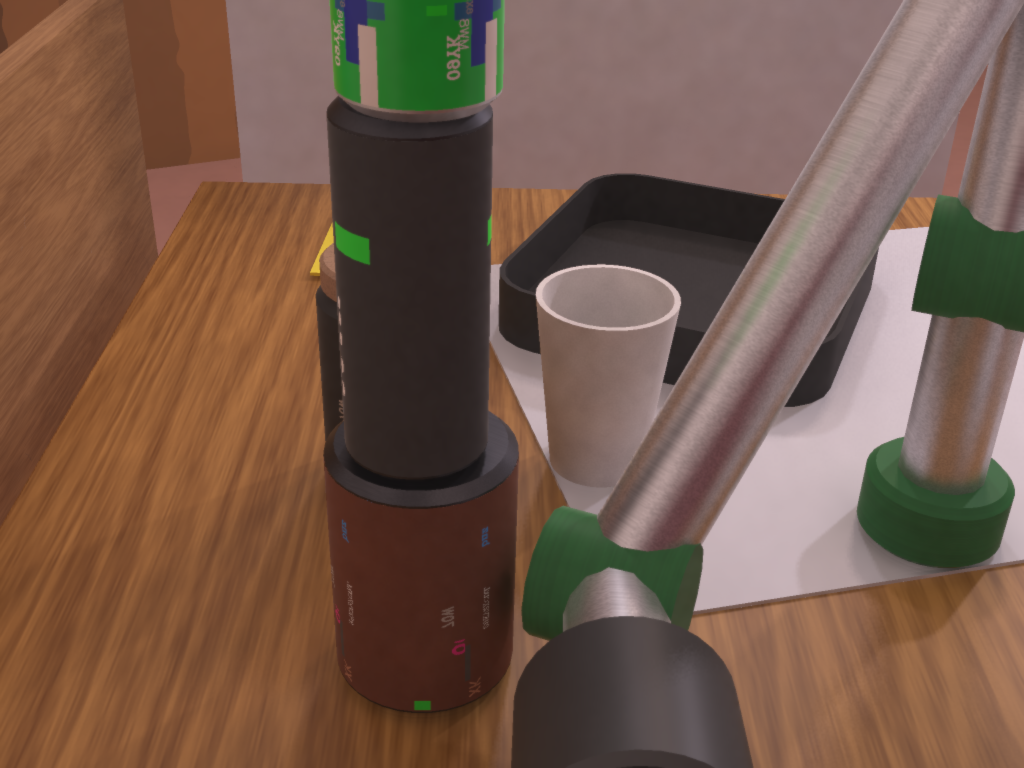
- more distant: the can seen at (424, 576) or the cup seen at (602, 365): The cup
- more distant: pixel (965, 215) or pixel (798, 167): Pixel (798, 167)
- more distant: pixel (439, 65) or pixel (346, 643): Pixel (346, 643)
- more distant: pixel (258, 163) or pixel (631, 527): Pixel (258, 163)
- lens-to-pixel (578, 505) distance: 610 mm
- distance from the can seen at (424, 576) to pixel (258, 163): 793 mm
